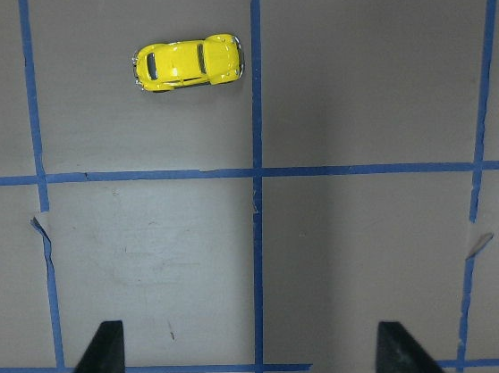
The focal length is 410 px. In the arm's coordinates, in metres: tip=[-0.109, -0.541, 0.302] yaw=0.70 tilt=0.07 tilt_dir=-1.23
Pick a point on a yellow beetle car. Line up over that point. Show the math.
Yellow beetle car: at (209, 61)
Going straight down, the gripper lands at: (232, 188)
Gap right in the image ≈ -0.024 m
Gap up in the image ≈ 0.135 m
Image right, in the arm's axes = (cos(yaw), sin(yaw)) = (cos(0.70), sin(0.70)) = (0.765, 0.644)
Image up, in the arm's axes = (-sin(yaw), cos(yaw)) = (-0.644, 0.765)
Move = gap right · image right + gap up · image up = -0.024 · (0.765, 0.644) + 0.135 · (-0.644, 0.765) = (-0.105, 0.088) m
Goal = tip + move = (-0.109, -0.541) + (-0.105, 0.088) = (-0.214, -0.453) m
Length of the move = √((-0.105)² + 0.088²) = 0.137 m
Lined up to begin with (within 0.02 m)? 0.137 ≥ 0.02, so no
